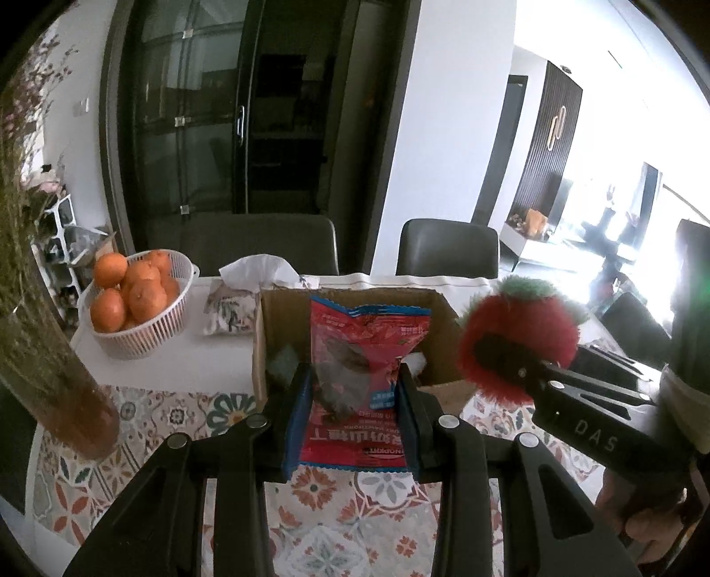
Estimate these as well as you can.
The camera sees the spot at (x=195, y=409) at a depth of 320 millimeters.
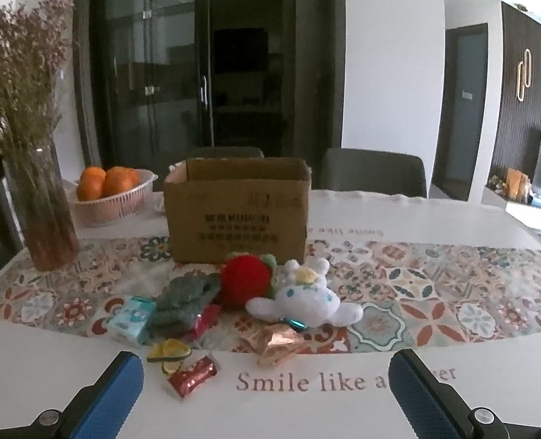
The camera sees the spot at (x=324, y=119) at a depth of 1769 millimeters.
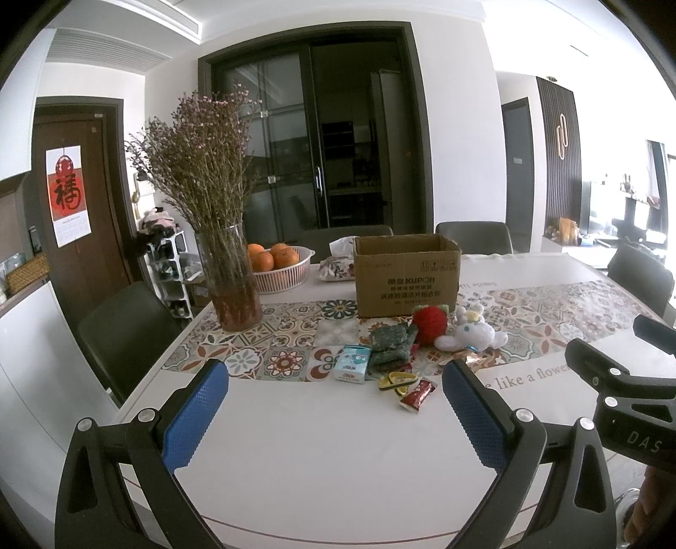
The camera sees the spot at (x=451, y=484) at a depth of 221 millimeters.
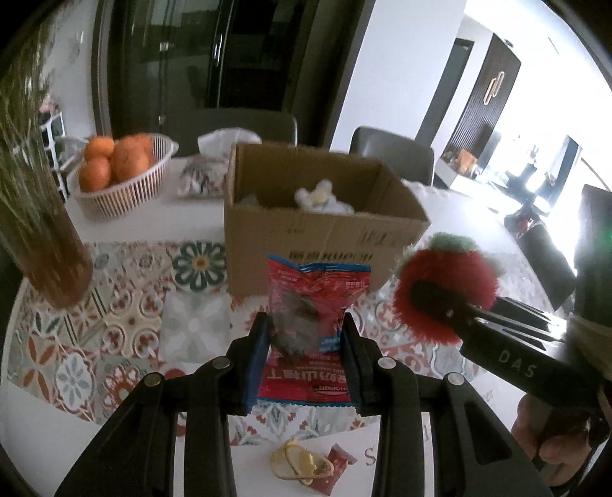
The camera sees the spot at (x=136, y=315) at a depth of 251 millimeters.
